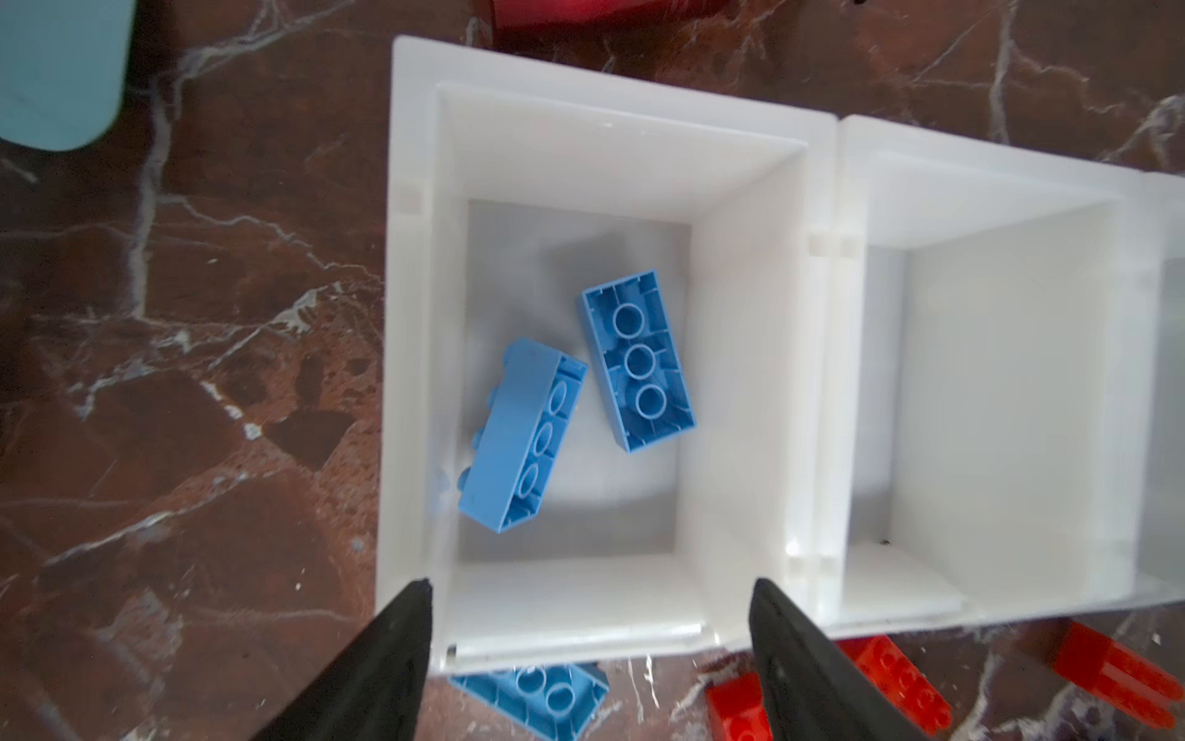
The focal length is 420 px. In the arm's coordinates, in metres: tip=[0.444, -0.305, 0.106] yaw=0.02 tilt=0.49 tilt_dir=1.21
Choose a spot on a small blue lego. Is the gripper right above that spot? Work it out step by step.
Small blue lego: pixel (623, 312)
Where the gripper would land: (546, 491)
Gap right in the image: about 0.029 m
Gap up in the image: about 0.070 m
Image right, in the arm's axes = (cos(yaw), sin(yaw)) = (cos(0.02), sin(0.02)) = (1.000, 0.020)
Image up, in the arm's axes = (-sin(yaw), cos(yaw)) = (-0.020, 1.000)
Move = gap right * image right + gap up * image up = 0.029 * (1.000, 0.020) + 0.070 * (-0.020, 1.000) = (0.028, 0.071) m
Goal = tip + move = (0.444, -0.305) + (0.028, 0.071) = (0.472, -0.234) m
Distance to move = sqrt(0.028^2 + 0.071^2) = 0.076 m
Lined up (within 0.02 m)? 0.076 >= 0.02, so no
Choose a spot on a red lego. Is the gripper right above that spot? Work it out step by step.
Red lego: pixel (878, 657)
Where the gripper would land: (546, 491)
Gap right in the image: about 0.159 m
Gap up in the image: about -0.083 m
Image right, in the arm's axes = (cos(yaw), sin(yaw)) = (cos(0.02), sin(0.02)) = (1.000, 0.020)
Image up, in the arm's axes = (-sin(yaw), cos(yaw)) = (-0.020, 1.000)
Move = gap right * image right + gap up * image up = 0.159 * (1.000, 0.020) + (-0.083) * (-0.020, 1.000) = (0.161, -0.080) m
Goal = tip + move = (0.444, -0.305) + (0.161, -0.080) = (0.605, -0.385) m
Distance to move = sqrt(0.161^2 + (-0.080)^2) = 0.180 m
Lined up (within 0.02 m)? 0.180 >= 0.02, so no
